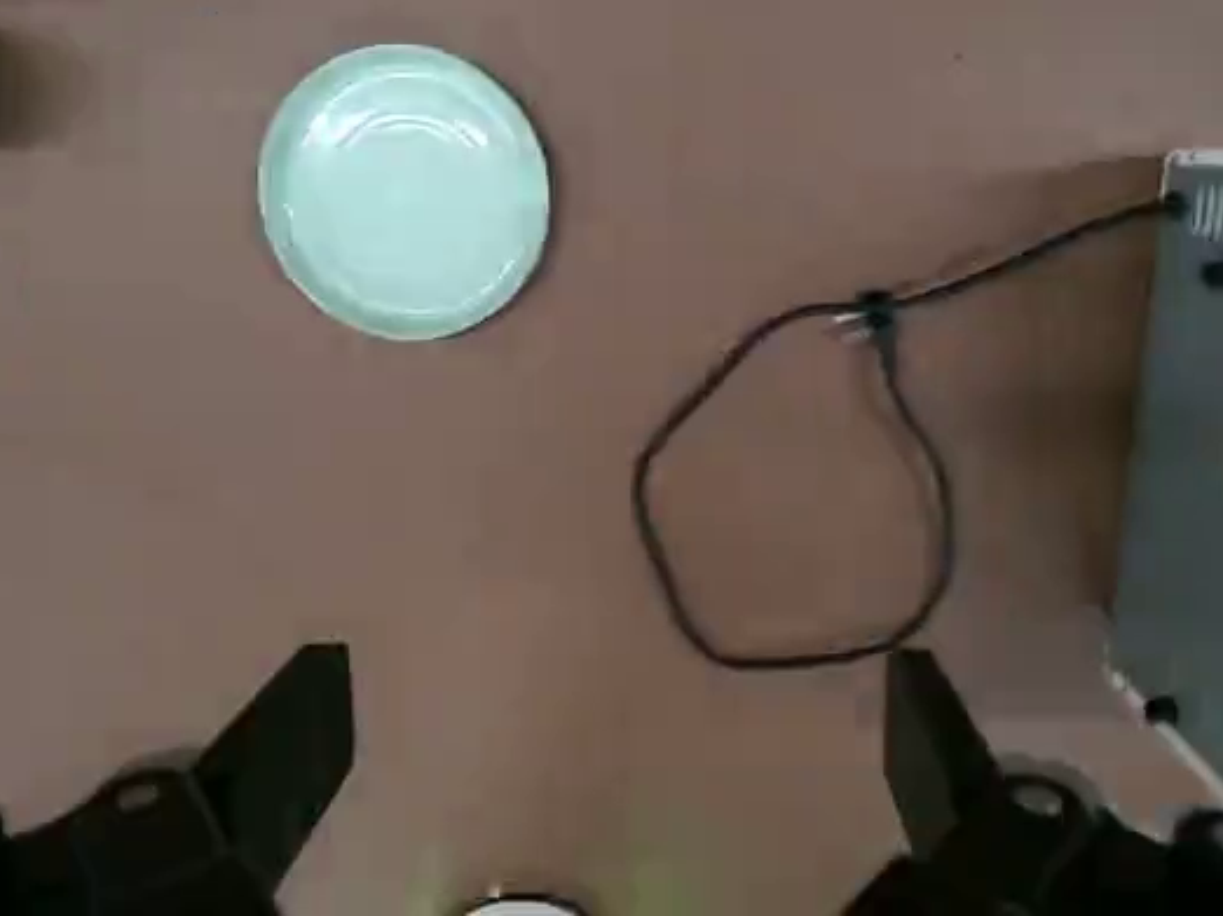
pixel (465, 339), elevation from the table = 0.0 inches
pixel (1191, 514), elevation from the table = 3.7 inches
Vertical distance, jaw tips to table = 18.4 inches
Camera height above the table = 24.0 inches
